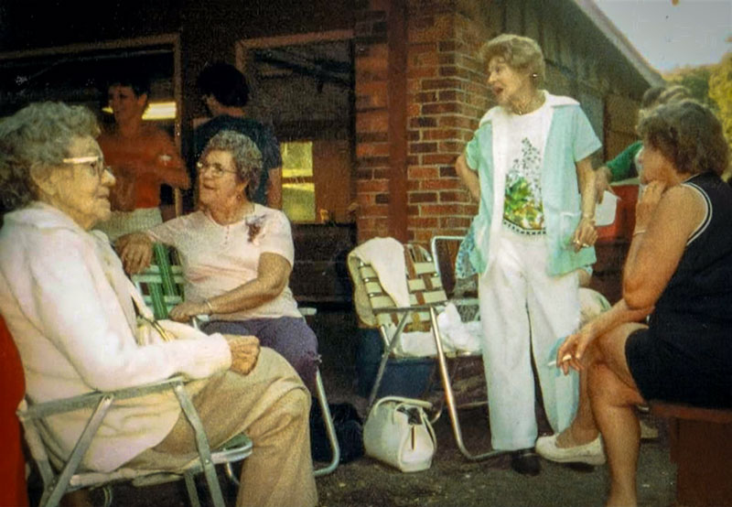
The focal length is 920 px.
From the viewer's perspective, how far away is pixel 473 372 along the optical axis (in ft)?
19.1

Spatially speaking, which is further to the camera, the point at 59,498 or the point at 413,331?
the point at 413,331

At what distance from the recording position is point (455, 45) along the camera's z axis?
587 centimetres

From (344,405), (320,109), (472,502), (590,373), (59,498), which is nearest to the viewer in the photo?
(59,498)

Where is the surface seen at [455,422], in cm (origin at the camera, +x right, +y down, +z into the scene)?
(41, 77, 422)

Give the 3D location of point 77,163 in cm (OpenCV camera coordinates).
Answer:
(-81, -25, 261)

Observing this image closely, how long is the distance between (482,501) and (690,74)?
3.18m

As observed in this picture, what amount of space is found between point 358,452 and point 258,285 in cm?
105

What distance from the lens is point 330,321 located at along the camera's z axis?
7363 mm

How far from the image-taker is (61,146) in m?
2.56

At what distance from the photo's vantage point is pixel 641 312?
2.95 meters

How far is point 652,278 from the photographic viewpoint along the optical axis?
8.97 ft

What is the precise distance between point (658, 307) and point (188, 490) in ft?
5.49

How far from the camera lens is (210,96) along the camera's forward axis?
499 centimetres

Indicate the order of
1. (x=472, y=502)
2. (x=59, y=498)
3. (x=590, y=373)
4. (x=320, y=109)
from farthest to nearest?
(x=320, y=109), (x=472, y=502), (x=590, y=373), (x=59, y=498)

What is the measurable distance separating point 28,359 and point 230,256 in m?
1.53

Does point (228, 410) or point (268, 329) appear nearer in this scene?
point (228, 410)

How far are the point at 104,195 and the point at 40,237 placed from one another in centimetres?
35

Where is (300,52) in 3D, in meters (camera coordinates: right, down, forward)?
(-0.58, -1.79, 8.21)

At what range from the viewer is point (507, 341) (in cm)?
425

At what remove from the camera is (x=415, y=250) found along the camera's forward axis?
501cm

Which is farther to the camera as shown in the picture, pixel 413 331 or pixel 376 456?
pixel 413 331

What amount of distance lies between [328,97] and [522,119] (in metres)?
4.76
